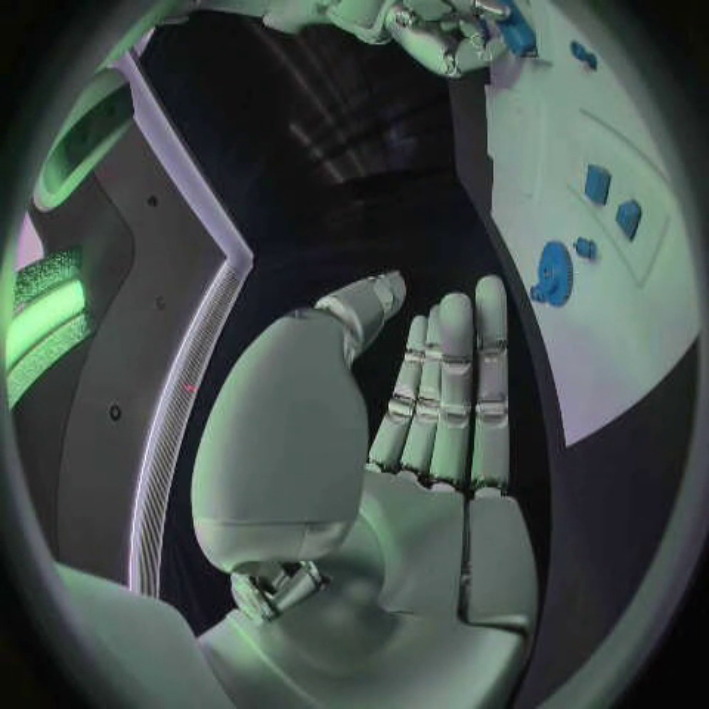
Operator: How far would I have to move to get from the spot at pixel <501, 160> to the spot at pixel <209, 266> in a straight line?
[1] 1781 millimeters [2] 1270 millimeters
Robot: 1
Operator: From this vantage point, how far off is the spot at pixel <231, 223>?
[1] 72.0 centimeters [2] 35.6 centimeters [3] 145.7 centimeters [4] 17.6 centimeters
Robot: 3
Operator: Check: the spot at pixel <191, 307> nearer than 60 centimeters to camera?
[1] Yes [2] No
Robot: 2
